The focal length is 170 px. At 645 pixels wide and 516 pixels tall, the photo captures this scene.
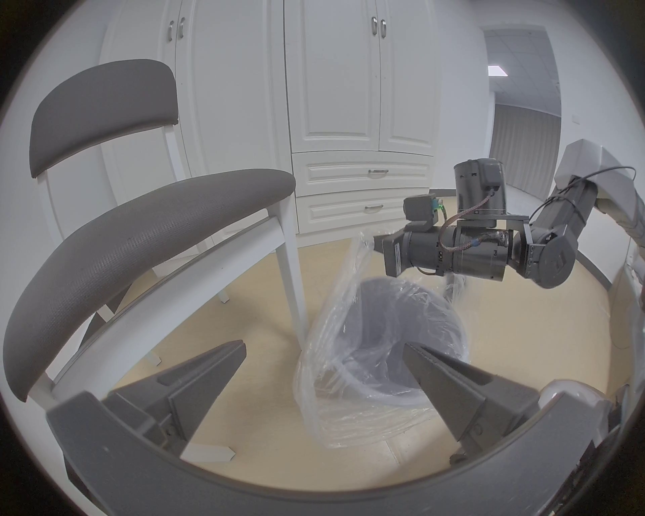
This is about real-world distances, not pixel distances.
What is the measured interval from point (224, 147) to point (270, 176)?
56.2 cm

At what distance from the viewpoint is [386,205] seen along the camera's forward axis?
0.882 metres

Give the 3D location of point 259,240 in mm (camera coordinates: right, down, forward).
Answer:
(-75, -22, 200)

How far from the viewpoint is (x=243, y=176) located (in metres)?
0.156

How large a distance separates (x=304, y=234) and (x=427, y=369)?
0.819 metres

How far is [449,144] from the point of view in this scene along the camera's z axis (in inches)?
52.04

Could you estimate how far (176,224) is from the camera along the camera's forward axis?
96 millimetres

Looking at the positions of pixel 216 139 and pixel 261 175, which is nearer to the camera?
pixel 261 175

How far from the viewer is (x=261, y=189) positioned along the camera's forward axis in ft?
0.514

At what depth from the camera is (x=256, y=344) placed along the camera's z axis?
1.499ft

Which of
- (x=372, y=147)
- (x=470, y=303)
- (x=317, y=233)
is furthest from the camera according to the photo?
(x=317, y=233)

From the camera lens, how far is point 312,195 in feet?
2.428

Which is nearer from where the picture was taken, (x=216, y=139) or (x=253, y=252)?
(x=253, y=252)

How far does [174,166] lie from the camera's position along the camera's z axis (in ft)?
1.066

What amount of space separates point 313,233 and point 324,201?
17.4 centimetres

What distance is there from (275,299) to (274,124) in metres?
0.647

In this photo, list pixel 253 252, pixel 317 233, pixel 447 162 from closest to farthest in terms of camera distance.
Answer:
pixel 253 252 < pixel 317 233 < pixel 447 162

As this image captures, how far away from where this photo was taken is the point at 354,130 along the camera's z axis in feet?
2.049

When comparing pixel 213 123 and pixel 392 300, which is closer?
pixel 392 300

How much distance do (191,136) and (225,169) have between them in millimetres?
186

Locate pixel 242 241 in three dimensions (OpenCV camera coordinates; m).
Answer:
(-0.087, -0.019, 0.178)

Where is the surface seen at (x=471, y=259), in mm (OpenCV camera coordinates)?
(158, 1, 149)

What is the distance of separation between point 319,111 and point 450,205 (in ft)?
5.122
